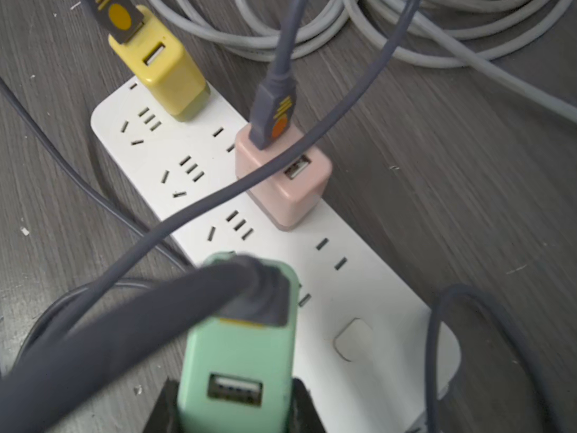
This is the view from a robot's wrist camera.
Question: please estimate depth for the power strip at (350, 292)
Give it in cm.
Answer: 18.1 cm.

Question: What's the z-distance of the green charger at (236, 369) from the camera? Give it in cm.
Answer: 7.9 cm.

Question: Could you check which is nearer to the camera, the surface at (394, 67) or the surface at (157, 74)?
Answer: The surface at (157, 74).

